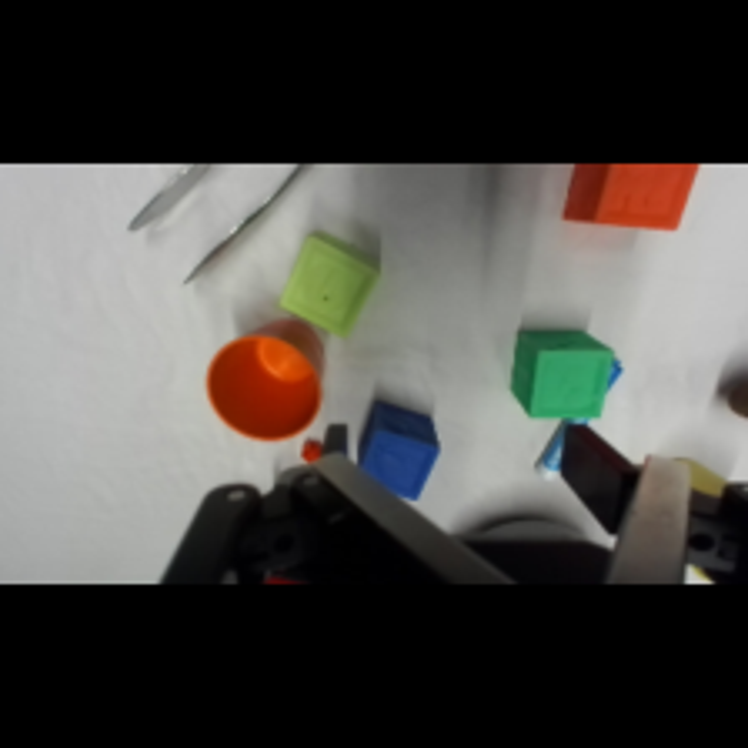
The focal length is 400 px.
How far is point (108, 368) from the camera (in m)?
0.354
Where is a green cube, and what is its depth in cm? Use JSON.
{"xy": [555, 375], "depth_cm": 29.8}
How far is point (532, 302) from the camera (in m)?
0.328
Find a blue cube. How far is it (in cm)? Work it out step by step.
Position in the image: (399, 449)
Edge pixels: (365, 437), (433, 465)
Span in pixels = sqrt((433 - 365)**2 + (465 - 437)**2) = 74 px
Physical span ~ 6.0 cm
Depth = focal length * physical span / span in pixels = 400 * 6.0 / 74 = 32.4 cm
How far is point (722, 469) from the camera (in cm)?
38.2
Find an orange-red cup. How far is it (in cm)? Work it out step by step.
Position in the image: (265, 385)
Edge pixels: (208, 380), (318, 380)
Span in pixels = 318 - 208 = 110 px
Physical span ~ 8.8 cm
Depth = focal length * physical span / span in pixels = 400 * 8.8 / 110 = 32.0 cm
